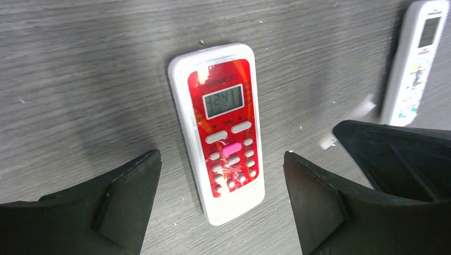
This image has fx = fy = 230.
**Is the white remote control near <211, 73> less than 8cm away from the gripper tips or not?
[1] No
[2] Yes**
2

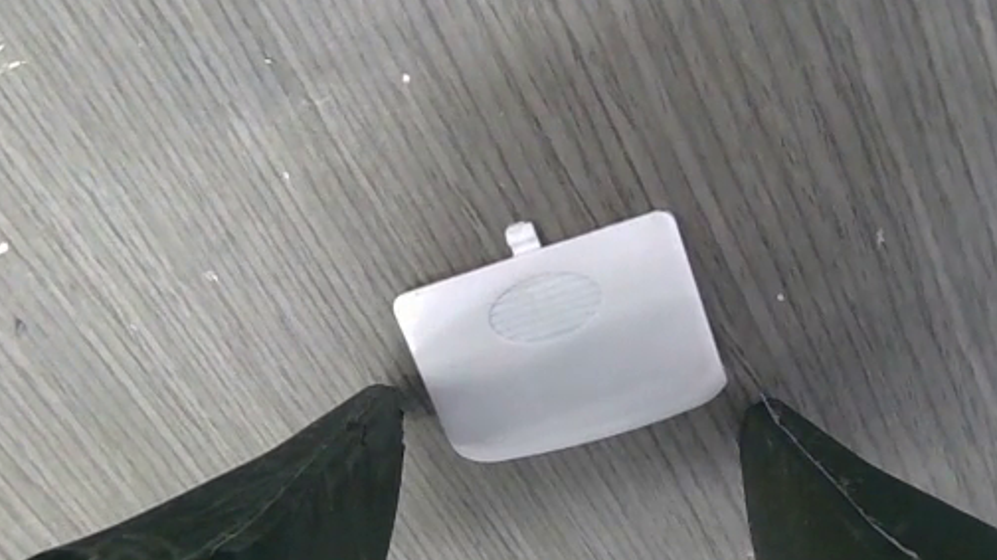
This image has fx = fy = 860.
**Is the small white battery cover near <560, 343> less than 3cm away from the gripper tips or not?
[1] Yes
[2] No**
1

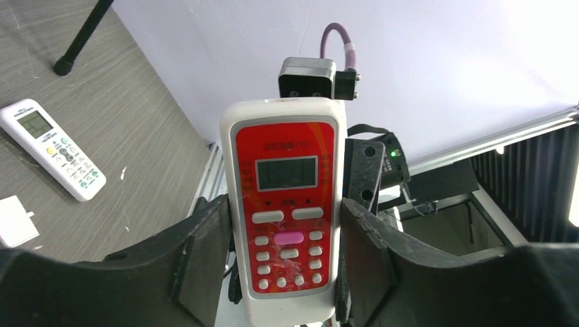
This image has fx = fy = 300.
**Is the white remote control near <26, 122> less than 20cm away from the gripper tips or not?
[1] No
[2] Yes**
1

